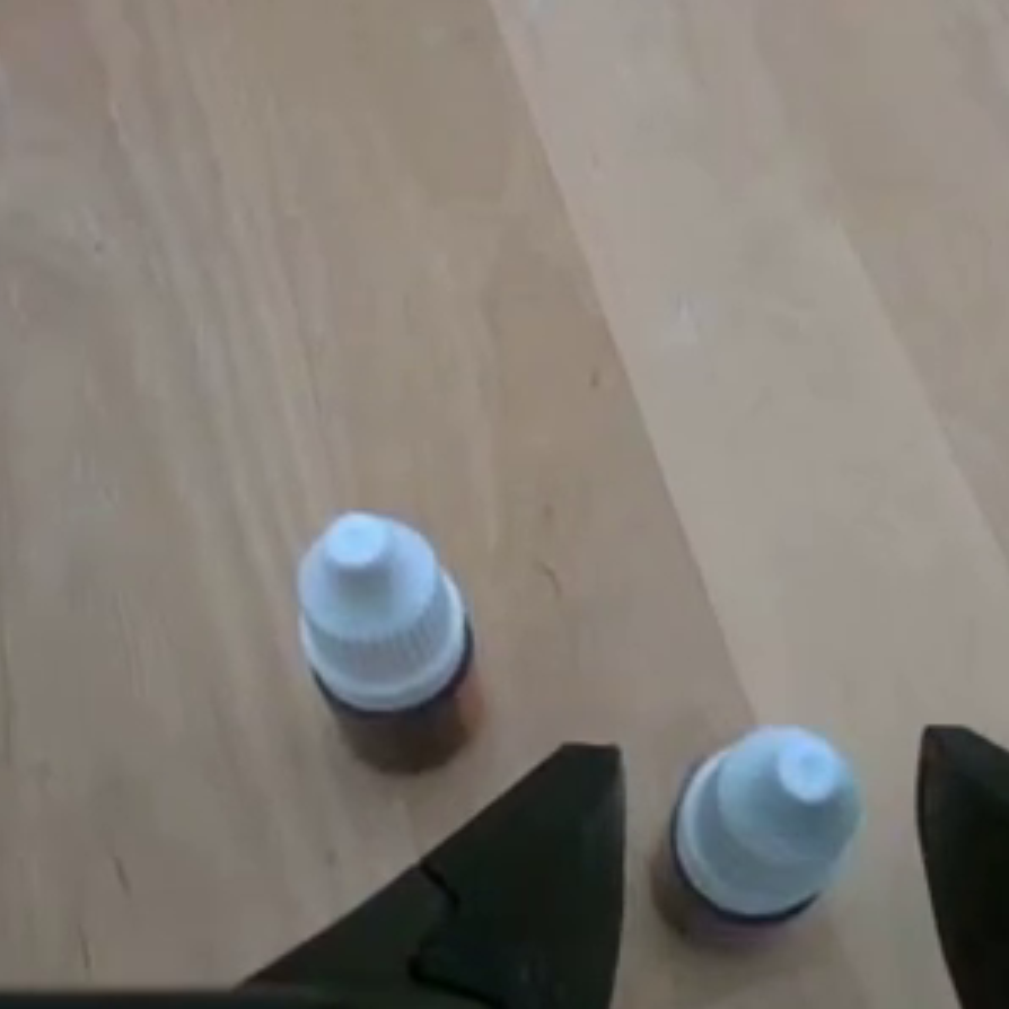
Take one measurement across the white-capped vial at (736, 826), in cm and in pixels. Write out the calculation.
Real span: about 1.7 cm
Endpoints: (678, 797), (833, 874)
Span in pixels = sqrt((833 - 678)^2 + (874 - 797)^2) = 173 px
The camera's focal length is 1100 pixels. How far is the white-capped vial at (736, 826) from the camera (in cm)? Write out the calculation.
Depth = focal length * real span / span in pixels = 1100 * 1.7 / 173 = 10.8 cm
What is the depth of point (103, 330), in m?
0.165
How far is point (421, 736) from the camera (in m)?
0.129
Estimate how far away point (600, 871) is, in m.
0.084
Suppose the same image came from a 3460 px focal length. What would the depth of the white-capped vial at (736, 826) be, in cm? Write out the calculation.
Depth = focal length * real span / span in pixels = 3460 * 1.7 / 173 = 34.0 cm
